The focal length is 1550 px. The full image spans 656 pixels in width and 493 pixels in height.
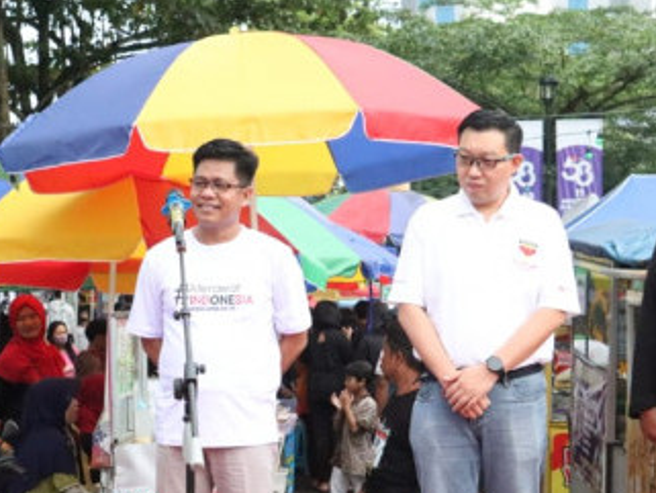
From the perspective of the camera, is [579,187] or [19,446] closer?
[19,446]

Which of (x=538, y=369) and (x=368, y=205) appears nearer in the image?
(x=538, y=369)

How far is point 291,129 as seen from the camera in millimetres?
6629

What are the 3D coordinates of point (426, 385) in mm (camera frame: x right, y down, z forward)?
(338, 480, 5367)

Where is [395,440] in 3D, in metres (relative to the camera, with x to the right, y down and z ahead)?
(0.28, 0.82, 6.52)

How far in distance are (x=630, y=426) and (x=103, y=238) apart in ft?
10.2

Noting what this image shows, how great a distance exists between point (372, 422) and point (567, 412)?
4.34 ft

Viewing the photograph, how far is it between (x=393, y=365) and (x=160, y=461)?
61.6 inches

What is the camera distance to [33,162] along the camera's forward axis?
264 inches

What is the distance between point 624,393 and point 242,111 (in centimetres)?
299

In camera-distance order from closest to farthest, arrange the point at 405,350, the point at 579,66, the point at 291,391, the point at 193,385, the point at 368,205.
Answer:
the point at 193,385 < the point at 405,350 < the point at 291,391 < the point at 368,205 < the point at 579,66

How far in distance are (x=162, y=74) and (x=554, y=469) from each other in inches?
188

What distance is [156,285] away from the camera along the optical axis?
544 centimetres

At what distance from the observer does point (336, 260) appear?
14209mm

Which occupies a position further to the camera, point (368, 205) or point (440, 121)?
point (368, 205)

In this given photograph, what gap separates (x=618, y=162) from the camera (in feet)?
134

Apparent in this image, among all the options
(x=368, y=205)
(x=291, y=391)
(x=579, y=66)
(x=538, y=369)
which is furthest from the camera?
(x=579, y=66)

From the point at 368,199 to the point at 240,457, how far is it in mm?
17006

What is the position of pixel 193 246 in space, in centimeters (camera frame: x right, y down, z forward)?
(-47, 0, 537)

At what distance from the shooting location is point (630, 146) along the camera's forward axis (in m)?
40.1

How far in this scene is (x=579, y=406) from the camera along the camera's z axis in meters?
9.46

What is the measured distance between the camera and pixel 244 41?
7090 millimetres

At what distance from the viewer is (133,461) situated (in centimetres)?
656
